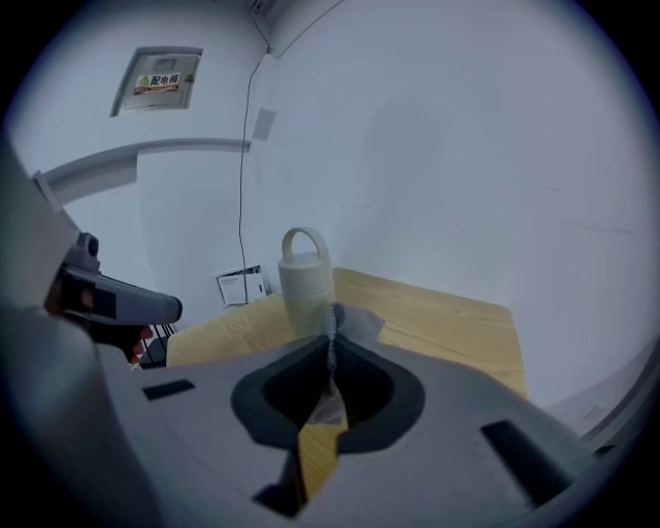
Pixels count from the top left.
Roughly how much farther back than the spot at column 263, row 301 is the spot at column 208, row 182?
approx. 27.2 centimeters
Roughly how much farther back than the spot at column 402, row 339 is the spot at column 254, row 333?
approx. 4.0 centimeters
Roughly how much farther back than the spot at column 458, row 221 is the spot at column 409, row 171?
approx. 4.9 centimeters
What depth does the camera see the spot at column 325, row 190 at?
approx. 59.7 centimeters
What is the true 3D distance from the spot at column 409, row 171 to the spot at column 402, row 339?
approx. 41.6 centimeters
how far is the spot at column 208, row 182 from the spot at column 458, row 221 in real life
approx. 113.6 centimeters
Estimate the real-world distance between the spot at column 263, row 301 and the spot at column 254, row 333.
approx. 14.0 centimeters
